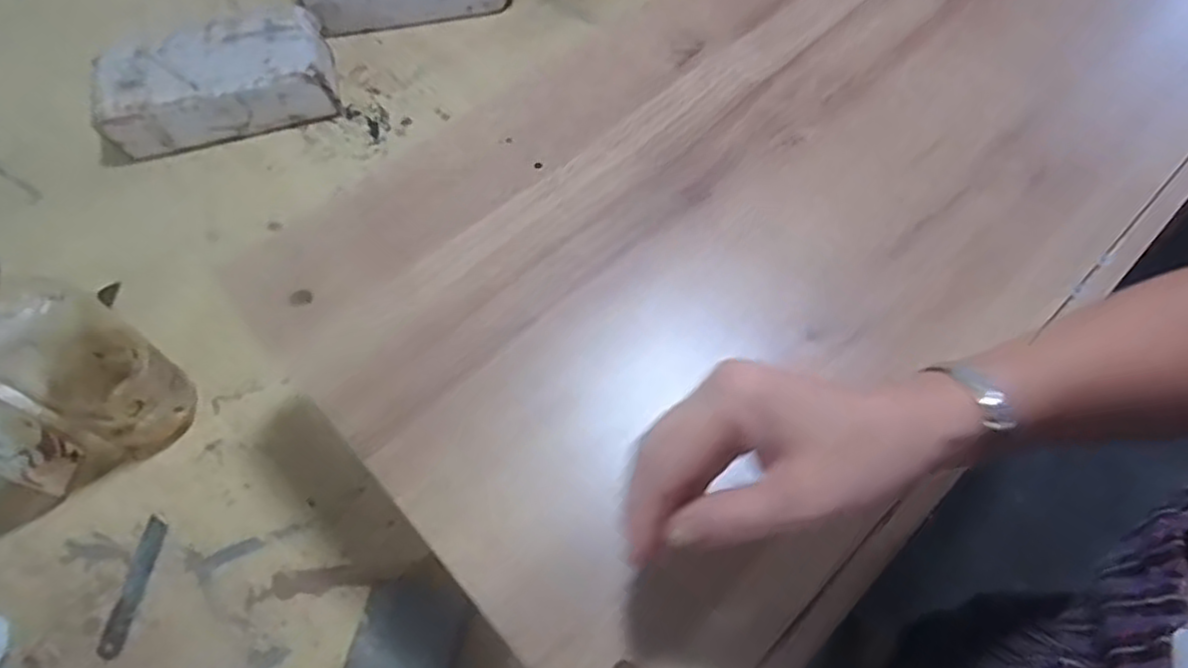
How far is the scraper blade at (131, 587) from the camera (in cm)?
51.0
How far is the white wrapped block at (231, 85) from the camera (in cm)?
71.5
